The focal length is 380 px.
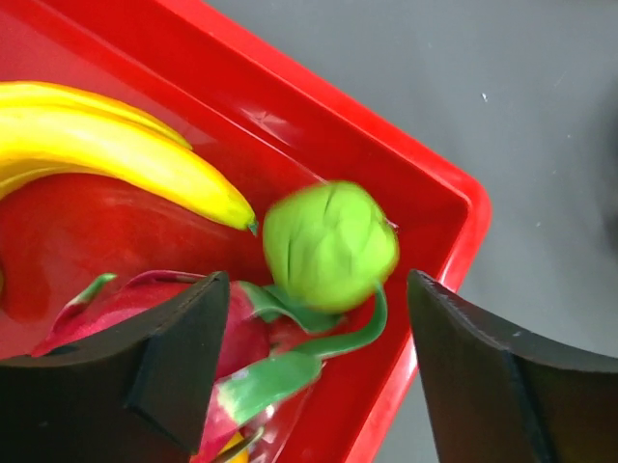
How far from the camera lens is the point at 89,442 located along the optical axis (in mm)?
65

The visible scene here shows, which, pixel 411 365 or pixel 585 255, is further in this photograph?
pixel 585 255

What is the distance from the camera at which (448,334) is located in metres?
0.101

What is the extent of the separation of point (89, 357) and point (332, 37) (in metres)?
0.271

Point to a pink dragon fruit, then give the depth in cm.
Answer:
[247, 340], 16.7 cm

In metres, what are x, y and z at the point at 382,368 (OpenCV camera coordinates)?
(0.033, 0.066, 0.182)

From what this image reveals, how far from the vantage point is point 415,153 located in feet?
0.625

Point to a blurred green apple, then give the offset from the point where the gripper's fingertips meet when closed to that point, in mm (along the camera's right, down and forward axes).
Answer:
[328,246], offset (6, -12, 38)

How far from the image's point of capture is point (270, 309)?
189 millimetres

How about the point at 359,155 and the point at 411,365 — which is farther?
the point at 359,155

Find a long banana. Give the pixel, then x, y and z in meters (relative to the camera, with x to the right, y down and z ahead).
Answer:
[116, 144], at (-0.090, -0.040, 0.171)

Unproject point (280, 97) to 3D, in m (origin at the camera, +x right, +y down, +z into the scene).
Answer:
(-0.018, -0.071, 0.198)

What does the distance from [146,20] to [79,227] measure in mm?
126

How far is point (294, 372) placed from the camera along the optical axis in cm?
16.5

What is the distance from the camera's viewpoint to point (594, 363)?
6.0cm

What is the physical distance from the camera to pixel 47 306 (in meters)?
0.221

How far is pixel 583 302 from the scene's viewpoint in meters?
0.287

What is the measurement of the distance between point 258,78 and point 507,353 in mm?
171

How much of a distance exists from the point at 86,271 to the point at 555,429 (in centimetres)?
24.3

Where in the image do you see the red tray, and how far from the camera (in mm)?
(386, 144), 188 mm

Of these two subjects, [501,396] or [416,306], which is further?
[416,306]
